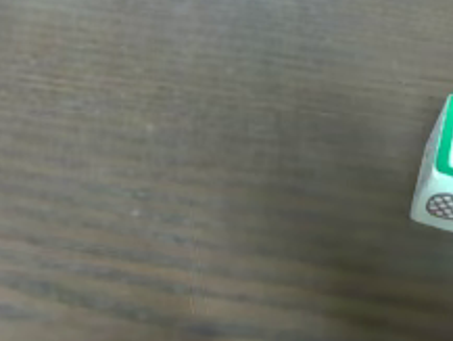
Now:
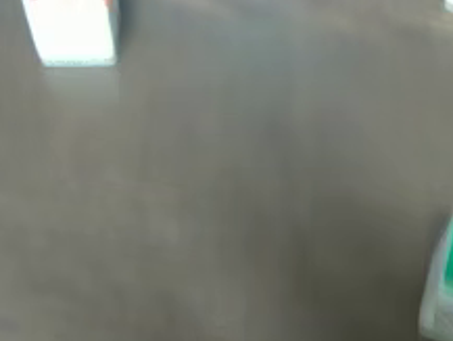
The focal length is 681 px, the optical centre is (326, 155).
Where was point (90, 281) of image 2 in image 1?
[62, 179]
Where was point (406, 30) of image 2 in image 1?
out of view
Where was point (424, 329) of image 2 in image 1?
[417, 215]
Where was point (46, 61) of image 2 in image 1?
out of view
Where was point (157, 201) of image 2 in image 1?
[130, 96]
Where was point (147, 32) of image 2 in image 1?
out of view
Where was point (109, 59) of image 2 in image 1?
out of view
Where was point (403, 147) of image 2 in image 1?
[391, 35]
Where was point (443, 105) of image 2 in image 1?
out of view
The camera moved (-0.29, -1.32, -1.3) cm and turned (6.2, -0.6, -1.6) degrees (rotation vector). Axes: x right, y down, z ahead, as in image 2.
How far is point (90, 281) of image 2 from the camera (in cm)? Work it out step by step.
Match in image 1: (62, 179)
Lens distortion: small
Corrected for the turn = (62, 179) rotated by (-6.2, 0.6, 1.6) degrees = (66, 246)
Shift in y = 246 - 281 = -35 px
Pixels from centre = 246 - 155 = 91 px
Depth = (focal length * move down - pixels from centre * move ahead) / shift = (681 * (-1.32) - 91 * (-1.3)) / (-35) = (-898.92 - (-118.3)) / (-35) = -780.62 / (-35) = 22.3 cm
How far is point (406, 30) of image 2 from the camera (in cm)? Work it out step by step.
Match in image 1: out of view, so can't triangulate
Depth by eye ≈ 31.0 cm
